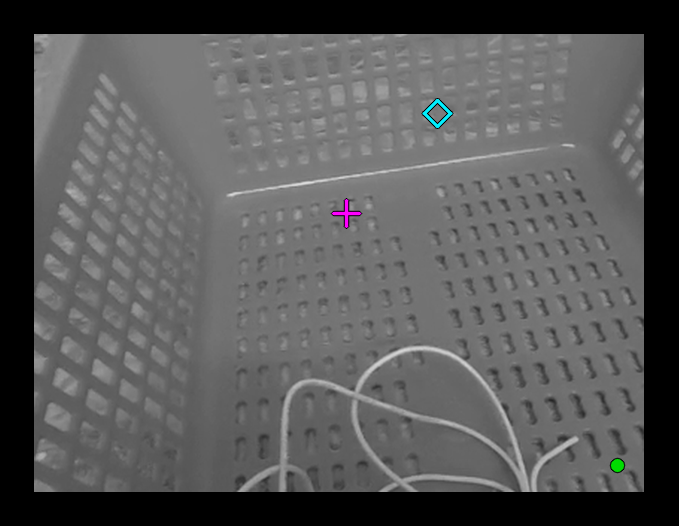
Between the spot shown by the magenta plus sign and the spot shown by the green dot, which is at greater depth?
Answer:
spot shown by the magenta plus sign
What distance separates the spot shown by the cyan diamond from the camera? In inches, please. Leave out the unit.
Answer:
11.4
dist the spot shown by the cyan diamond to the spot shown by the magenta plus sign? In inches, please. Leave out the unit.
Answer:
2.6
